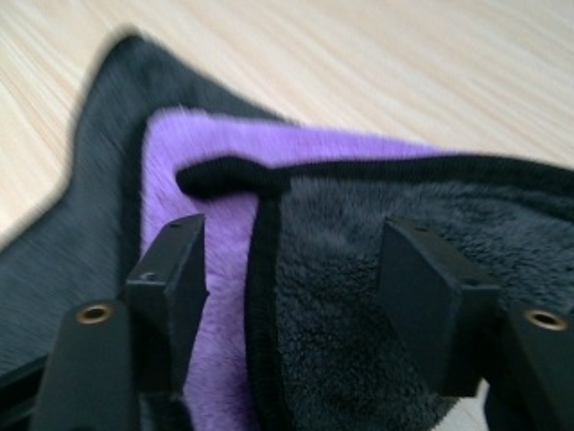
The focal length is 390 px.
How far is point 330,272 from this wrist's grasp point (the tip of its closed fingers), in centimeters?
6.2

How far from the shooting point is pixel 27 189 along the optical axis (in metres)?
0.18

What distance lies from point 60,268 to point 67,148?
7.0 centimetres

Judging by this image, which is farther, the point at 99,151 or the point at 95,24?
the point at 95,24

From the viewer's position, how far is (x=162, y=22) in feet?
0.85

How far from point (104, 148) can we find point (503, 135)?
22.3 cm

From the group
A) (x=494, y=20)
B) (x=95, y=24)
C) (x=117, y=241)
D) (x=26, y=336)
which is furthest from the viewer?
(x=494, y=20)

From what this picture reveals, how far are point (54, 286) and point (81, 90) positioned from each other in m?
0.12

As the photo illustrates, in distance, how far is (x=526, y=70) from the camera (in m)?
0.28

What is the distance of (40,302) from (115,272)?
0.101 ft

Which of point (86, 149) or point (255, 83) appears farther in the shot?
point (255, 83)

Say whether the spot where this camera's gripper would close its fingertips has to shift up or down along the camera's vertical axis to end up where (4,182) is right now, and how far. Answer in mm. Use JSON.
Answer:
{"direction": "up", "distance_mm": 23}

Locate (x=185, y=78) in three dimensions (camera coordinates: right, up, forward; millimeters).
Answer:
(-60, 82, 227)

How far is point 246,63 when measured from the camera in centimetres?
24.6

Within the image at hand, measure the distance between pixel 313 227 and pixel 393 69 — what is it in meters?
0.14

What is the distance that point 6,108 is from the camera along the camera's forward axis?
203 mm

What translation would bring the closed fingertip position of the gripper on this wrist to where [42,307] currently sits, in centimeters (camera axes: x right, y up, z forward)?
(-9.6, -3.0, 3.4)

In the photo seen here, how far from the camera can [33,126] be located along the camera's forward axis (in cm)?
19.9

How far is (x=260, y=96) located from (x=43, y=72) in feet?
0.43

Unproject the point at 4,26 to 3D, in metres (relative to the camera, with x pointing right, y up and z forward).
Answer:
(-0.186, 0.125, 0.240)

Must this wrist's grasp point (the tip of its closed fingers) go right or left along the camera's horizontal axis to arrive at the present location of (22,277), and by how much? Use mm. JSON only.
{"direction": "left", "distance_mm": 110}

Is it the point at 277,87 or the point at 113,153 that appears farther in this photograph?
the point at 277,87

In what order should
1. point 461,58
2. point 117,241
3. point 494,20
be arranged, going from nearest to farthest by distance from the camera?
point 117,241 → point 461,58 → point 494,20

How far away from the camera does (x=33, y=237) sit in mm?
164

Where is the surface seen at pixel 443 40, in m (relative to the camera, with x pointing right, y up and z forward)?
(0.110, 0.124, 0.284)

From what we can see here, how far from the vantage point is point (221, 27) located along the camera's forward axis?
26.3 centimetres

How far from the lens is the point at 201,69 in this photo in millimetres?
239
